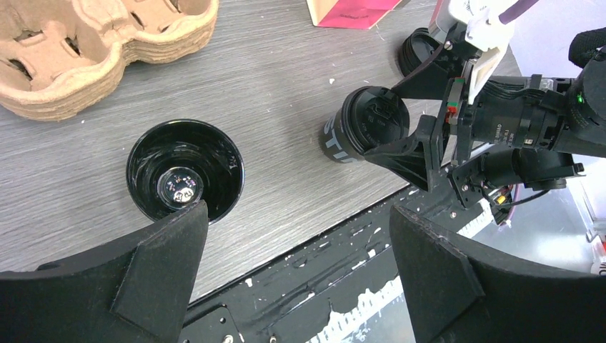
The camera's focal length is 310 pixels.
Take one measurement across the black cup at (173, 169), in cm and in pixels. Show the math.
Real size ≈ 9.1 cm
Opposite edges: (126, 167), (243, 173)
Apparent size = √((243 - 126)² + (173 - 167)²) = 117 px
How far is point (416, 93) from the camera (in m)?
0.349
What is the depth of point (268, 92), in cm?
40.9
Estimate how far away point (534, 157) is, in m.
0.455
